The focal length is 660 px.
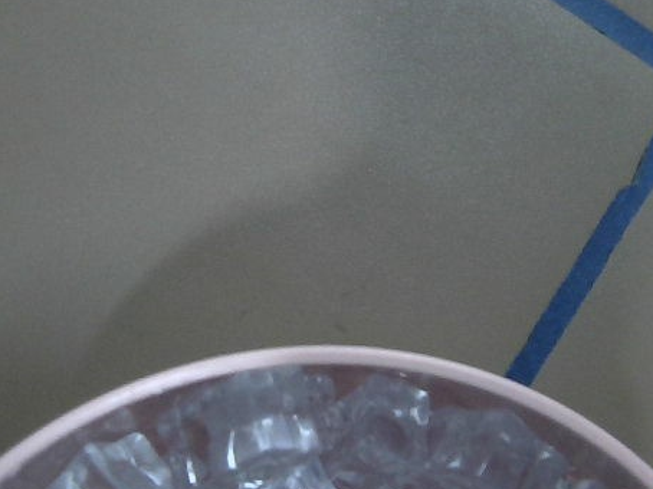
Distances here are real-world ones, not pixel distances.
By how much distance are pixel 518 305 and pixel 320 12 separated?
12.2 centimetres

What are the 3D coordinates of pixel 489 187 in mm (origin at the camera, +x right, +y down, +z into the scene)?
(57, -20, 232)

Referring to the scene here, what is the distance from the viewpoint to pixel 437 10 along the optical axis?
0.230m

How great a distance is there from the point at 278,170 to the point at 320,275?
0.039m

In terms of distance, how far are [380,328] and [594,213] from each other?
0.085 meters

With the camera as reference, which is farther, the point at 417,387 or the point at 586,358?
the point at 586,358

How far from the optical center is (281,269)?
0.227m

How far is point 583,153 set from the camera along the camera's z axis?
0.234 meters

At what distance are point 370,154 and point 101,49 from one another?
3.79 inches

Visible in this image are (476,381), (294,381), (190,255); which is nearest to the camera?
(476,381)

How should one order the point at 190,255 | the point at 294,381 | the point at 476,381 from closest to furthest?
the point at 476,381
the point at 294,381
the point at 190,255

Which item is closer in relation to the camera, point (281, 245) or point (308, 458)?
point (308, 458)

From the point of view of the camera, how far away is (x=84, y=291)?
223mm

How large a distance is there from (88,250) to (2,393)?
56mm

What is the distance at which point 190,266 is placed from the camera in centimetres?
22.5

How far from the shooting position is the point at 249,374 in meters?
0.163

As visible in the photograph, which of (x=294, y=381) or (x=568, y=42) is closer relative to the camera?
(x=294, y=381)

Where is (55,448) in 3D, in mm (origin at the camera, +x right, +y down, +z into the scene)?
(-60, 45, 146)

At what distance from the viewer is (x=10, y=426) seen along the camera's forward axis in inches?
8.73

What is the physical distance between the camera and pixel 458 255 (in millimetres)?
231

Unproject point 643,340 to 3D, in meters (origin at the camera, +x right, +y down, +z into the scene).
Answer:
(0.113, 0.034, 0.237)

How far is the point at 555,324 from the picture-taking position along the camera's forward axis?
0.234m
